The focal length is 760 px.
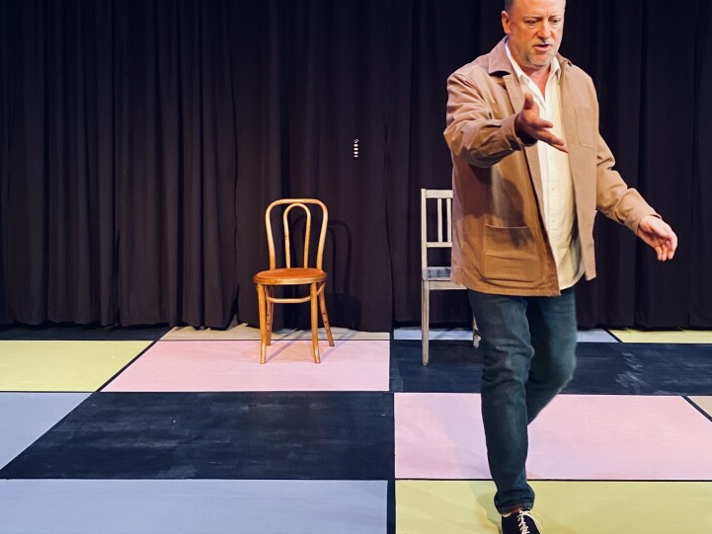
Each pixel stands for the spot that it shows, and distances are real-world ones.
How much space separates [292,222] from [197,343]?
0.91m

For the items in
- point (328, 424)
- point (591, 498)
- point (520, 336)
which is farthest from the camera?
point (328, 424)

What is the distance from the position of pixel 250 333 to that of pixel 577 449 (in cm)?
242

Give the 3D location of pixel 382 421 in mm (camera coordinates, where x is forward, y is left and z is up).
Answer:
(2865, -101, -586)

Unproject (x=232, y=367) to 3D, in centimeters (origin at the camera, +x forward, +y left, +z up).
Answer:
(370, 60, -49)

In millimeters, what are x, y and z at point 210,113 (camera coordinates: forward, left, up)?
(4492, 856, 910)

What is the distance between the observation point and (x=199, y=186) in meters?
4.53

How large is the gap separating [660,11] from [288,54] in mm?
2193

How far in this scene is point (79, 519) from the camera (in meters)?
2.08

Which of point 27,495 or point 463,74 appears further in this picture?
point 27,495

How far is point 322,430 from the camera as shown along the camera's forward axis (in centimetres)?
278

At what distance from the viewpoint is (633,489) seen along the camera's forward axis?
87.5 inches

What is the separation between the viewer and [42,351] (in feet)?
13.4

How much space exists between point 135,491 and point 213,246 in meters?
2.41

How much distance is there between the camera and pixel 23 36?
14.9 ft

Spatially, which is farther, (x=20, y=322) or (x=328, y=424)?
(x=20, y=322)

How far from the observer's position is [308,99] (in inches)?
173

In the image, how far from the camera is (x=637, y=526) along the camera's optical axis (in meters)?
1.99

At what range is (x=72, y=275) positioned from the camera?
15.5 feet

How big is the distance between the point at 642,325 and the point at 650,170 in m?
0.93

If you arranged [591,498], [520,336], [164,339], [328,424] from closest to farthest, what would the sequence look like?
[520,336] < [591,498] < [328,424] < [164,339]

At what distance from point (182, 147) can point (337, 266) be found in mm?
1178

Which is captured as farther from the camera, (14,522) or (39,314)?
(39,314)
